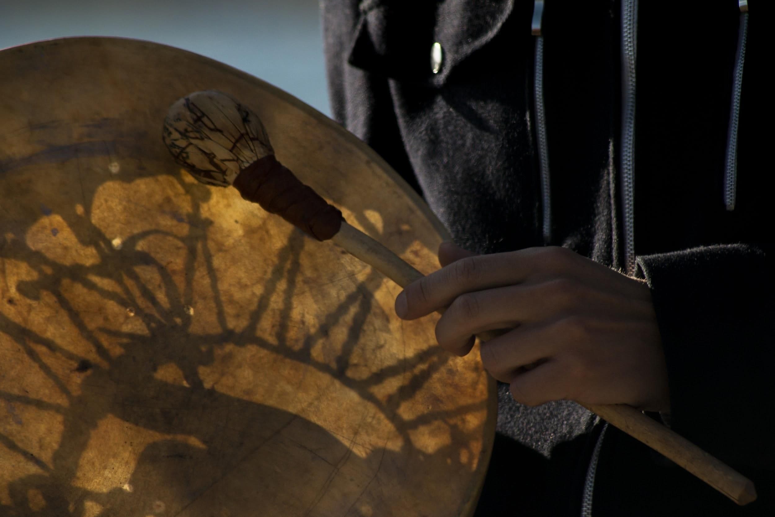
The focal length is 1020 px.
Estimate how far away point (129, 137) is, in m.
0.56
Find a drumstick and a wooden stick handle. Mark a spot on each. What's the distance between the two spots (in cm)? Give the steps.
Drumstick: at (274, 188), depth ≈ 53.5 cm
Wooden stick handle: at (608, 414), depth ≈ 51.0 cm
Difference in the image plane ≈ 20.4 cm
Depth difference = 53.5 - 51.0 = 2.5 cm
Distance = sqrt(difference in the image plane^2 + depth difference^2) = sqrt(20.4^2 + 2.5^2) = 20.6 cm
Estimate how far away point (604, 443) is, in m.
0.58
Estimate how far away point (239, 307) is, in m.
0.59
